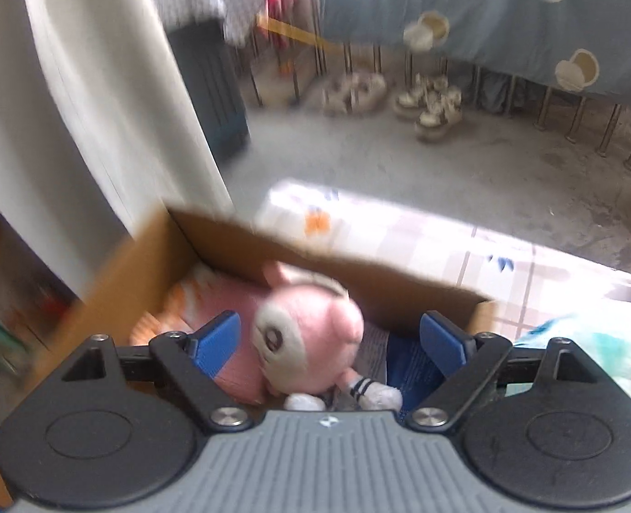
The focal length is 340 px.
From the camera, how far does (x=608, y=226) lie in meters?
0.741

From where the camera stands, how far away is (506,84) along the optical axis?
999 mm

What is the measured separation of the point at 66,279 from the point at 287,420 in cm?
82.9

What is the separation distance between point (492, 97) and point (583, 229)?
0.619m

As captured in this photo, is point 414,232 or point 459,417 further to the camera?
point 414,232

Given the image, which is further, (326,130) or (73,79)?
(326,130)

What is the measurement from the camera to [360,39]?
1.167m

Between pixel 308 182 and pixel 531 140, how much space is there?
2.705 ft

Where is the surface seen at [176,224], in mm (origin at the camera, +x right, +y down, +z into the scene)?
(-143, -32, 330)

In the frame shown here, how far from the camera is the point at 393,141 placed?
110.0 centimetres

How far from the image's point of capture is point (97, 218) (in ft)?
2.207

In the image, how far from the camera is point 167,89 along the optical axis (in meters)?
0.601

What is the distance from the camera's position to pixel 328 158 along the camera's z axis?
110.0 cm

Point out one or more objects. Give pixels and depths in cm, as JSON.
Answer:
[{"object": "bunny", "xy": [305, 337], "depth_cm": 22.4}]

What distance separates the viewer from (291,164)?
3.638ft

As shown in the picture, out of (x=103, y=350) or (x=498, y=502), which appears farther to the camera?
(x=103, y=350)

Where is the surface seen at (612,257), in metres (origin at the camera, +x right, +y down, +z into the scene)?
(0.827, 0.016, 0.684)

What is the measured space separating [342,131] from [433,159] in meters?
0.358
